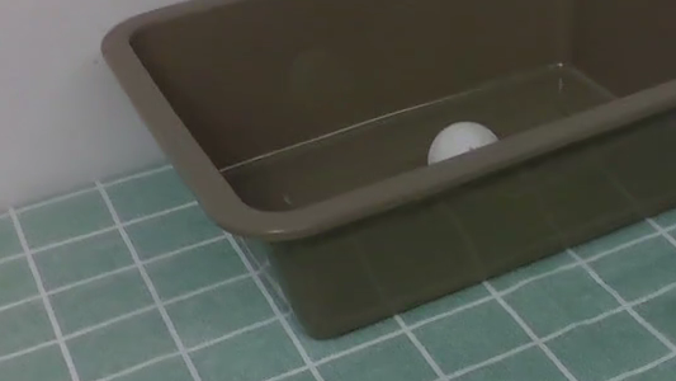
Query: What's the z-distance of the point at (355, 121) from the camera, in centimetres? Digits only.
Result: 68.5
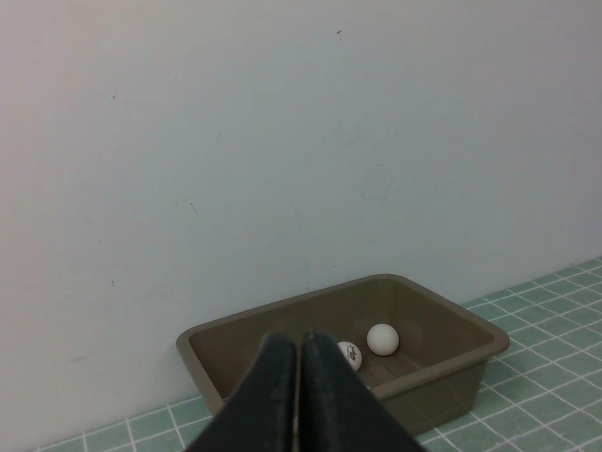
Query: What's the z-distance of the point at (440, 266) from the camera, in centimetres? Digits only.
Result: 82.5
